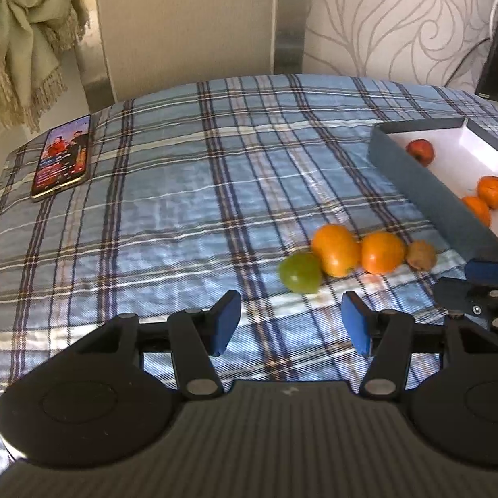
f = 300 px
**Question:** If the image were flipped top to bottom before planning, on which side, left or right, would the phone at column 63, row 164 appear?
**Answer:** left

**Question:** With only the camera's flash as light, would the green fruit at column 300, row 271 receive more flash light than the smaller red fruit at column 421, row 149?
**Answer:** yes

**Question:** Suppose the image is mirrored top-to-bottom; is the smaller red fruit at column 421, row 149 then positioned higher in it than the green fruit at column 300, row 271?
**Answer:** no

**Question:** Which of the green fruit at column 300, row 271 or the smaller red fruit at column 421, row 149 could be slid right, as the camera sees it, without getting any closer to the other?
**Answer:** the smaller red fruit

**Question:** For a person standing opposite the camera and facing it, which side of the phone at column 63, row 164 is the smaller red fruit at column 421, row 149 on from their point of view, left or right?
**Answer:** left

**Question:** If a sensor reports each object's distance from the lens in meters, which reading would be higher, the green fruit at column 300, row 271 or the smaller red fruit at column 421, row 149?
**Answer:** the smaller red fruit

